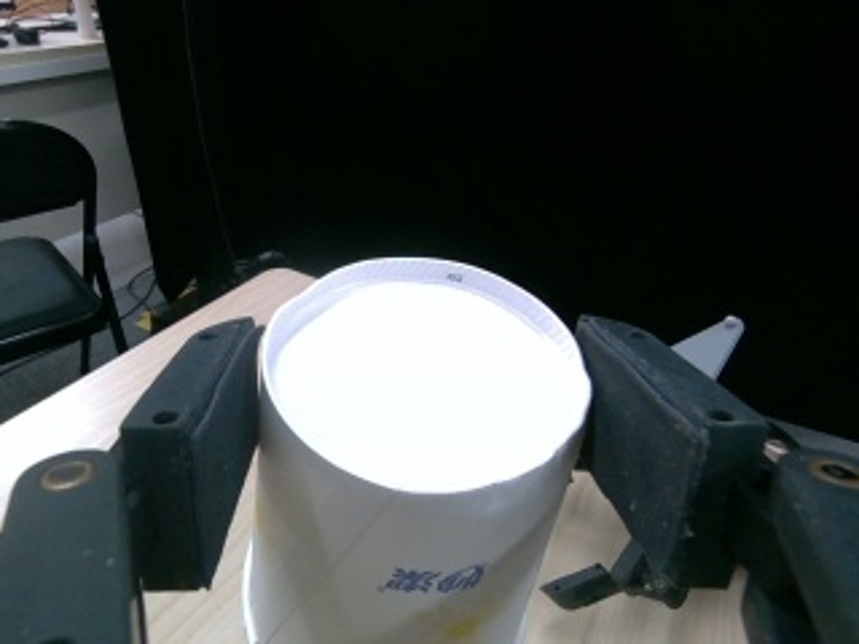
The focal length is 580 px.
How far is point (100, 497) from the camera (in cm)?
6.2
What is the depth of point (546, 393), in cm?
9.2
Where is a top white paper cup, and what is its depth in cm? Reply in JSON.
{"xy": [422, 444], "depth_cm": 8.4}
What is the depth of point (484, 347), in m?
0.10
